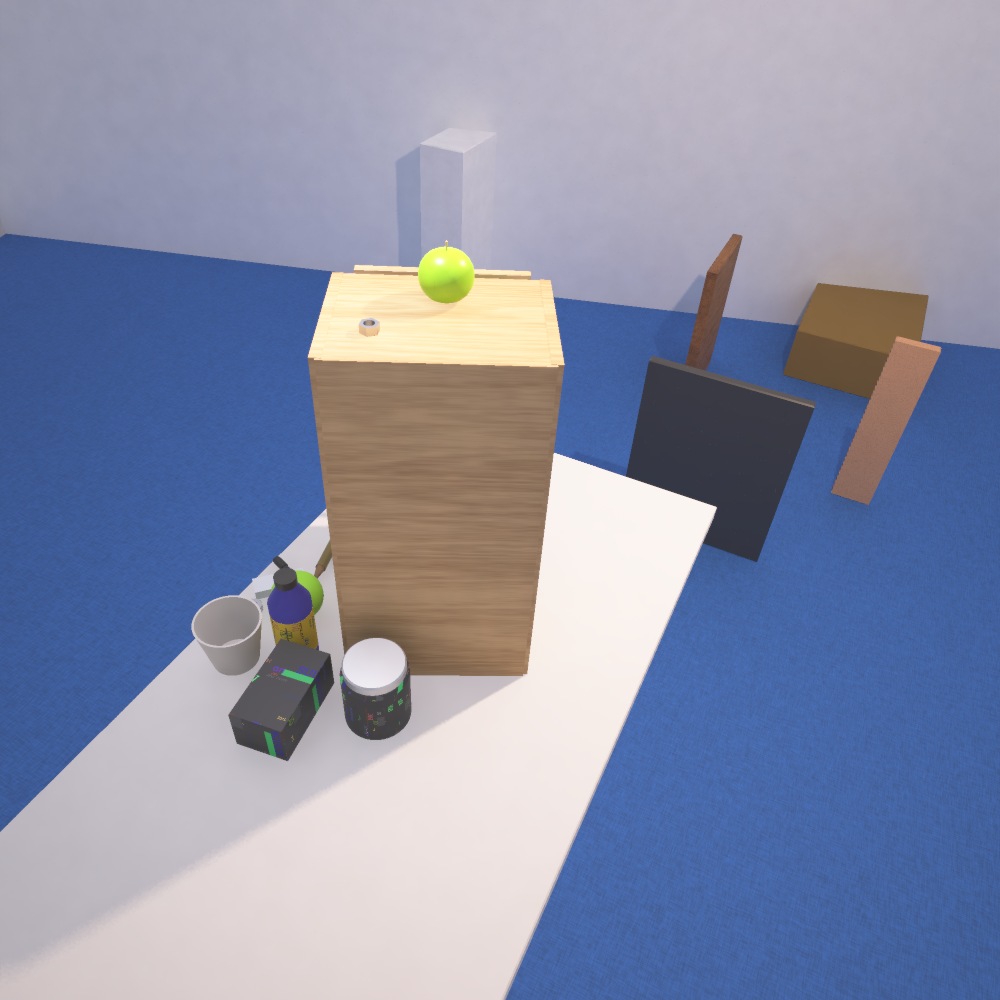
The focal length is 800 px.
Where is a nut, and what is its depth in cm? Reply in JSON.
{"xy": [369, 327], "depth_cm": 82.0}
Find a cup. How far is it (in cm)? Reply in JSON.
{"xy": [229, 629], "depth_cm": 114.1}
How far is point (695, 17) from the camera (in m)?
3.056
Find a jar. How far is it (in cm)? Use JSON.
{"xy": [376, 688], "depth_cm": 97.5}
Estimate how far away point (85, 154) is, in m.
3.769
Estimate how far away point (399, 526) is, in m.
0.937
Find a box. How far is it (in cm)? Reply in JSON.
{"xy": [282, 699], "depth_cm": 100.9}
